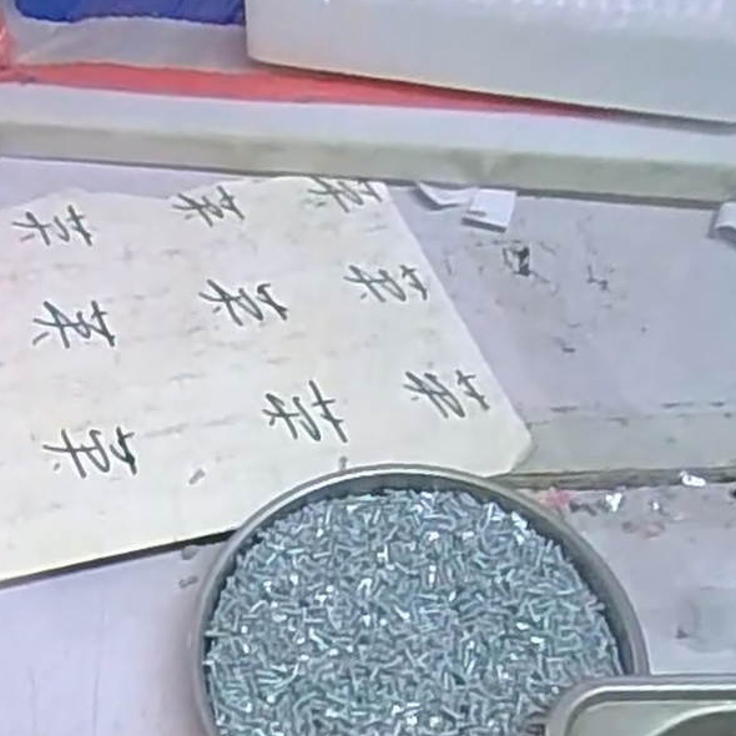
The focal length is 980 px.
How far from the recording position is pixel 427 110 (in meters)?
0.50

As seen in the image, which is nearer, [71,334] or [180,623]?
[180,623]

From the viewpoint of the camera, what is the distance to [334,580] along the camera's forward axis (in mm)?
322

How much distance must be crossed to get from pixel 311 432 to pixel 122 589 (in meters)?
0.10

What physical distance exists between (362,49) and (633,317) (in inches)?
7.61

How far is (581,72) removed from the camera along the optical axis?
483 millimetres

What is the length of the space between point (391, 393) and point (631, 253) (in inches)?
5.80

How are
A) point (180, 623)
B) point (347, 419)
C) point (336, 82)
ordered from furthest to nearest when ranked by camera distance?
point (336, 82) > point (347, 419) > point (180, 623)

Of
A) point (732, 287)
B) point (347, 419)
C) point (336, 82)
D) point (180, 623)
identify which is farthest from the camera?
point (336, 82)

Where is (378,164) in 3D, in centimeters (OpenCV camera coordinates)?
(0.4, -9.9, 49.3)

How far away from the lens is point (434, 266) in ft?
1.50

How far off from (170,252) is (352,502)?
176 mm

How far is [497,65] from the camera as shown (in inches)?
19.23

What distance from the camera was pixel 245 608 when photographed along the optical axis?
0.31m

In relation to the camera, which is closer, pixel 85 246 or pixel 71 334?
pixel 71 334

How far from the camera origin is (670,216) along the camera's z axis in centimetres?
49.1

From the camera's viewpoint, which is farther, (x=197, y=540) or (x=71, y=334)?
(x=71, y=334)

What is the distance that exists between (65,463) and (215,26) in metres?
0.30

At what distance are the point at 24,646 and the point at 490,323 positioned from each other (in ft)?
0.78

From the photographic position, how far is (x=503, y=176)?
488mm

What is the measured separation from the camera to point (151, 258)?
452 millimetres

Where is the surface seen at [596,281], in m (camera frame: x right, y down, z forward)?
(0.101, -0.037, 0.454)

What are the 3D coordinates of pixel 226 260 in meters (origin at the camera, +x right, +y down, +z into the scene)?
(-0.066, -0.050, 0.454)
